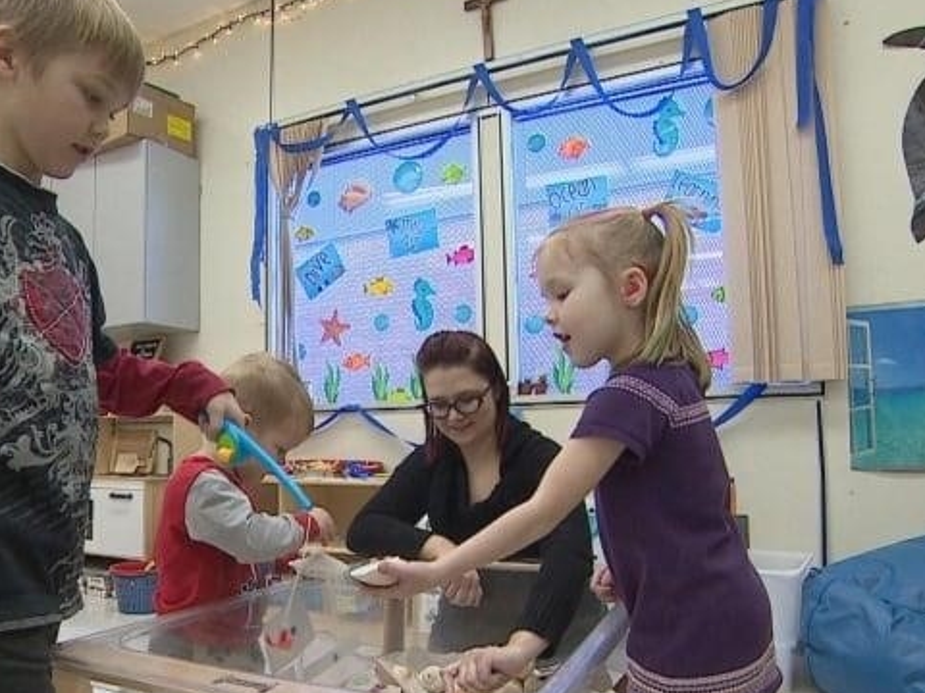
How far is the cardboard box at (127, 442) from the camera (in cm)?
371.1
